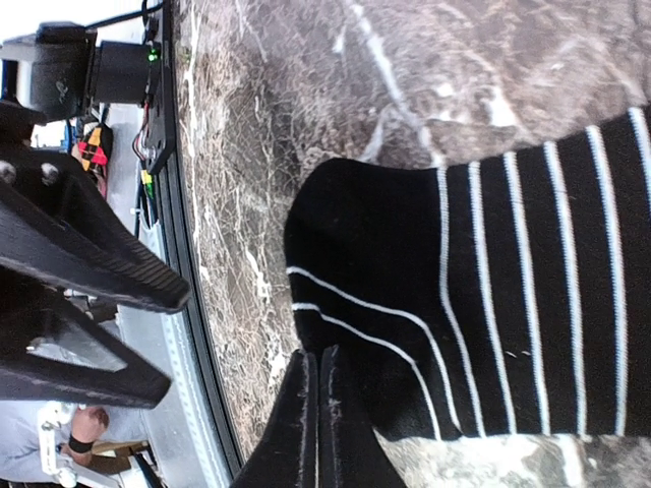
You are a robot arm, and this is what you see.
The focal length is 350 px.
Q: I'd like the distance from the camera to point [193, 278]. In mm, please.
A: 253 millimeters.
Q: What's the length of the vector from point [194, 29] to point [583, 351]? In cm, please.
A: 30.4 centimeters.
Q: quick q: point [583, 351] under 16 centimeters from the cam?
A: Yep.
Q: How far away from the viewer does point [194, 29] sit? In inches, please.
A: 9.1 inches.
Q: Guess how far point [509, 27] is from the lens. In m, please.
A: 0.072 meters.
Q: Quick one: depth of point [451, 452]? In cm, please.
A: 9.7 centimeters.
